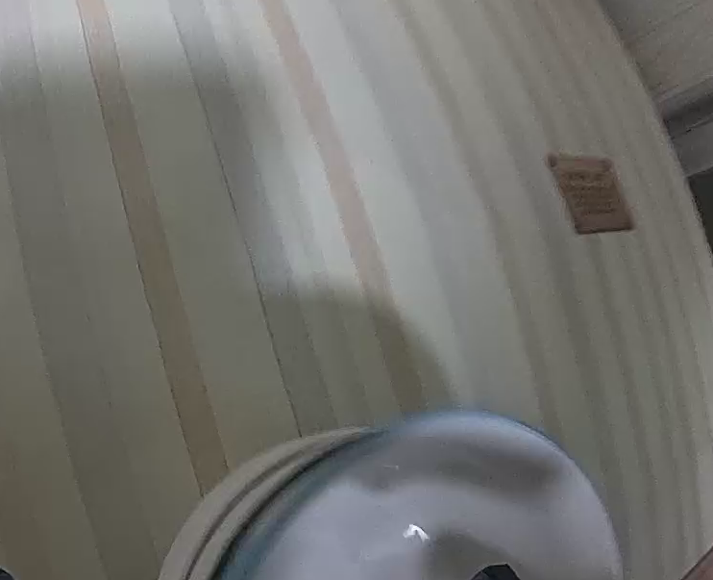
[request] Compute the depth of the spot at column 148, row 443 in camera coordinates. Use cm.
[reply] 17.4 cm
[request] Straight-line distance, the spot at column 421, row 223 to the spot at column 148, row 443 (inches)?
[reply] 5.9 in
